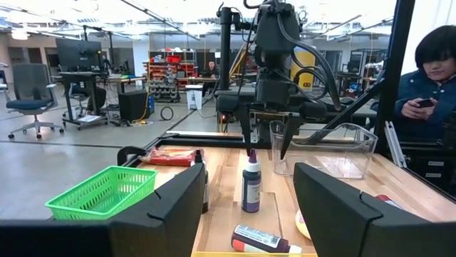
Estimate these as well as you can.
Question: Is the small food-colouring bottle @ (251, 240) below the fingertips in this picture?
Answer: Yes.

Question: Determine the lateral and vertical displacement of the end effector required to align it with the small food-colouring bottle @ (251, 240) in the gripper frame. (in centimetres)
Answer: You'd move 2 cm right and 19 cm down.

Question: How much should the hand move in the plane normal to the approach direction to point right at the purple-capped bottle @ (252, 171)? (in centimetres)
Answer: Move 3 cm right and 15 cm down.

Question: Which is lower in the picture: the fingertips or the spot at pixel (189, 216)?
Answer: The spot at pixel (189, 216) is lower in the picture.

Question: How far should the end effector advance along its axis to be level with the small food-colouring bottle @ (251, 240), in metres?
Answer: 0.15 m or so.

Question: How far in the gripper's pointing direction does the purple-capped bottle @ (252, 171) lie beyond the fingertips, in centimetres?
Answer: Approx. 26 cm.

